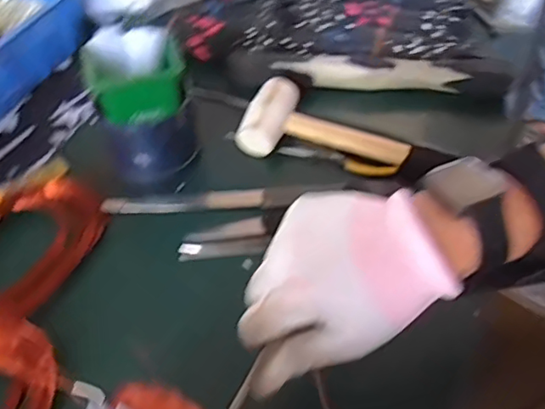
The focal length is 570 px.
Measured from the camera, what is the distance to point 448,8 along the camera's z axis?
747 mm

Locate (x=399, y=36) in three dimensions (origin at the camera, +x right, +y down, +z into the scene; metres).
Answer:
(0.154, -0.203, 0.686)

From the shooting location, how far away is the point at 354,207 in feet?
1.116

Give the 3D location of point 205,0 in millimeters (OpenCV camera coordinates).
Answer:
(-90, -274, 760)

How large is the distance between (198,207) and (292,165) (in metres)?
0.112

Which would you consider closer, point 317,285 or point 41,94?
point 317,285

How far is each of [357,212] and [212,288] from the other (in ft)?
1.263

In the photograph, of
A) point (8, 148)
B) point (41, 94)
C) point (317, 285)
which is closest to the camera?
point (317, 285)

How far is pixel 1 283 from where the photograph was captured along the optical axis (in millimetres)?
537

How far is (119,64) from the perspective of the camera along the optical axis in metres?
0.554

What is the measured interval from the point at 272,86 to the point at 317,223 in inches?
11.84

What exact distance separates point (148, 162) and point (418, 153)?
0.927 ft

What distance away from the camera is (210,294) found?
0.684 m

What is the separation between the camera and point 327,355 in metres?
0.313

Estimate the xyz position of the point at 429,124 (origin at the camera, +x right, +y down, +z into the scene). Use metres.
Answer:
(0.182, -0.093, 0.659)

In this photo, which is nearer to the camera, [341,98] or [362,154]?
[362,154]

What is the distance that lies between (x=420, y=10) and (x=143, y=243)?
46.4 centimetres

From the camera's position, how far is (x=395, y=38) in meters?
0.685

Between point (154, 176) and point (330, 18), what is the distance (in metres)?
0.312

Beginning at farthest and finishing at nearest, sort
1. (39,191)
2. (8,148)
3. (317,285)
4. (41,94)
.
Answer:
(41,94), (8,148), (39,191), (317,285)

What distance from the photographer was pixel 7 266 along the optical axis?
1.786 feet

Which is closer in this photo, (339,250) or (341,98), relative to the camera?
(339,250)

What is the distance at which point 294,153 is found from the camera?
0.603 meters
